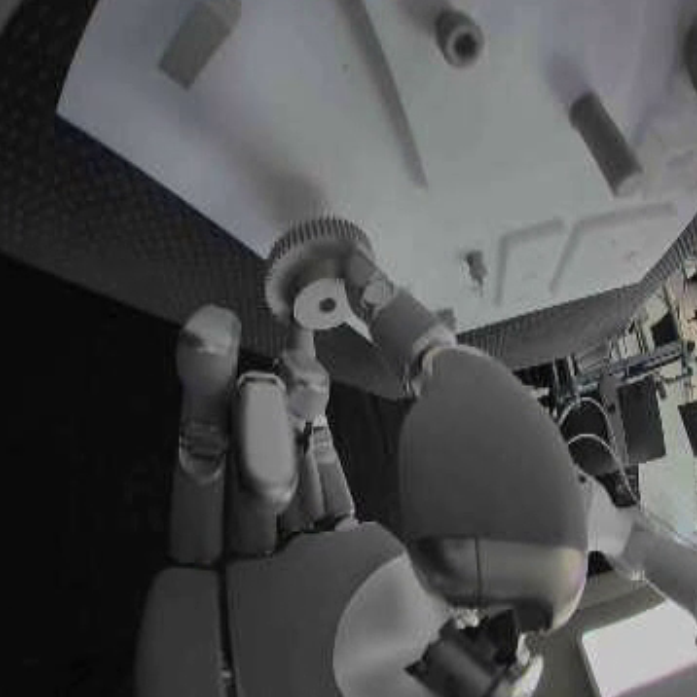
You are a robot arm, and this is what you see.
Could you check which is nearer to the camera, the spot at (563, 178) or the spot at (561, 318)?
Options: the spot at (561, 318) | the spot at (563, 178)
the spot at (563, 178)
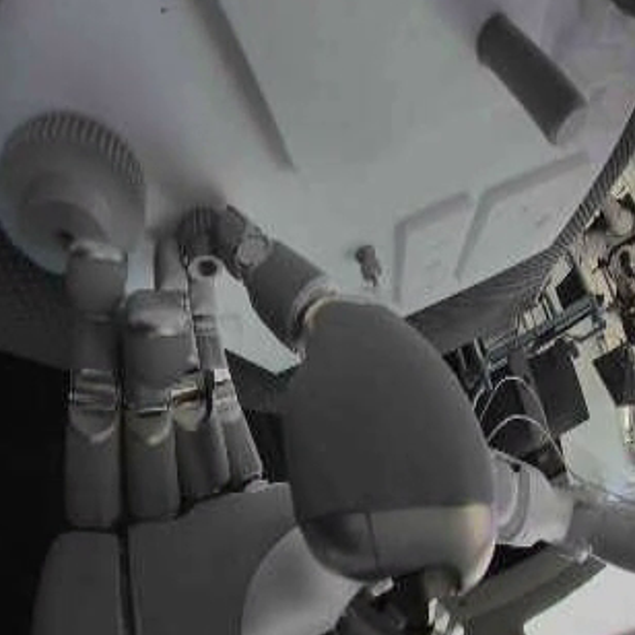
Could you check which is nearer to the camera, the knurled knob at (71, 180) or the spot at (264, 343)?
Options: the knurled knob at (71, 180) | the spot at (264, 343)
the knurled knob at (71, 180)
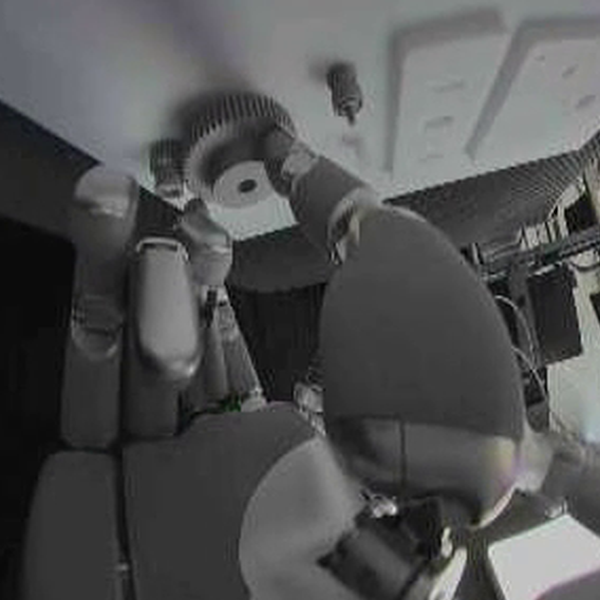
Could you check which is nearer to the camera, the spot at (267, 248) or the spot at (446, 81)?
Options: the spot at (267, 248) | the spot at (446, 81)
the spot at (446, 81)
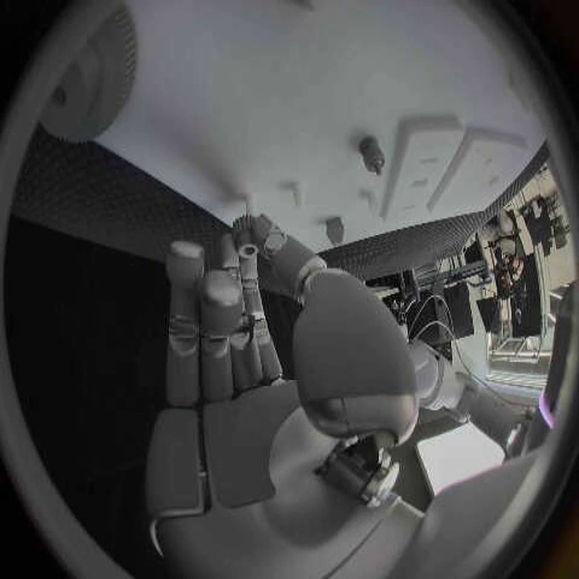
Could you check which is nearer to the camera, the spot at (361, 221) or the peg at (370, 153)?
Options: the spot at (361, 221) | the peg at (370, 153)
the peg at (370, 153)
